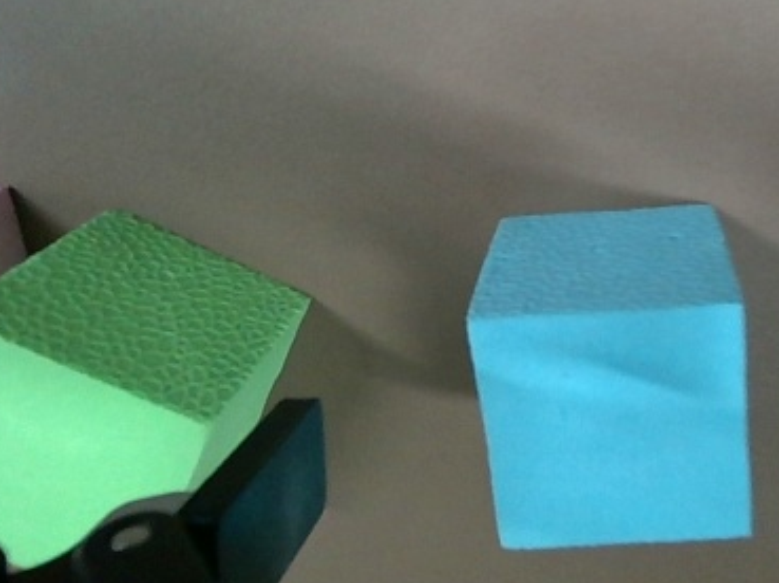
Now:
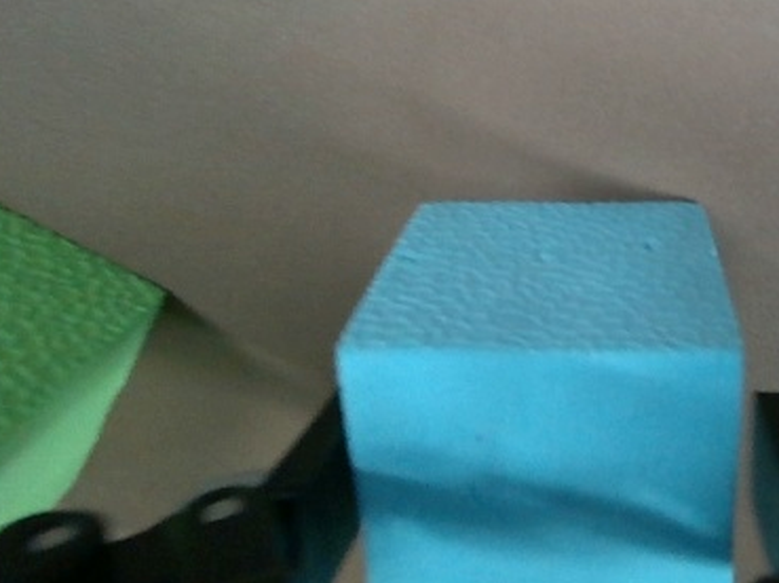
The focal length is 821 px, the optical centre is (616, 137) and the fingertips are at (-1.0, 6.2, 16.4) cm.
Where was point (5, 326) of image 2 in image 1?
[213, 325]
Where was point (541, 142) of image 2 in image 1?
[589, 163]
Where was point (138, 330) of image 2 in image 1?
[295, 326]
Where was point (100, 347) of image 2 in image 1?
[276, 338]
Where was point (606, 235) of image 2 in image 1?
[642, 232]
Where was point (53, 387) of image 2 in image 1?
[254, 366]
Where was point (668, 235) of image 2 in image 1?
[687, 229]
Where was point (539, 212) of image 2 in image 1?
[590, 219]
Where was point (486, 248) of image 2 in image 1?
[555, 247]
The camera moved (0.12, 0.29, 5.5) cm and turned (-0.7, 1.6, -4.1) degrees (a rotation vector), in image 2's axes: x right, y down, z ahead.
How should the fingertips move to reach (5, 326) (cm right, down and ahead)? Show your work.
Same point in image 1: (213, 325)
Lens distortion: small
Without the rotation = (213, 325) rotated by (0.7, -1.6, 4.1) degrees = (173, 287)
Disparity in x = 173 − 5 = 168 px
Pixels from centre = 173 − 616 = -443 px
Depth = (focal length × move right − pixels from centre × move ahead) ÷ disparity = (821 × 0.12 − (-443) × 5.5) ÷ 168 = (98.52 − (-2436.5)) ÷ 168 = 2535.02 ÷ 168 = 15.1 cm
Right of the camera ≈ -11.4 cm
Down from the camera ≈ 3.5 cm
Offset = (right, down, depth) − fingertips = (-11.4, 3.5, 15.1) − (-1.0, 6.2, 16.4) = (-10.4, -2.7, -1.3) cm
Between the fingers? no
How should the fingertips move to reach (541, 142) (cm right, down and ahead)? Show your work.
Same point in image 1: (589, 163)
Lens distortion: small
Without the rotation = (589, 163) rotated by (0.7, -1.6, 4.1) degrees = (565, 150)
Disparity in x = 565 − 541 = 24 px
Pixels from centre = 565 − 616 = -51 px
Depth = (focal length × move right − pixels from centre × move ahead) ÷ disparity = (821 × 0.12 − (-51) × 5.5) ÷ 24 = (98.52 − (-280.5)) ÷ 24 = 379.02 ÷ 24 = 15.8 cm
Right of the camera = (x − centre x) × depth ÷ focal length = (541 − 616) × 15.8 ÷ 821 = -1.4 cm
Down from the camera = (y − centre y) × depth ÷ focal length = (142 − 137) × 15.8 ÷ 821 = 0.1 cm
Offset = (right, down, depth) − fingertips = (-1.4, 0.1, 15.8) − (-1.0, 6.2, 16.4) = (-0.4, -6.1, -0.6) cm
Between the fingers? no
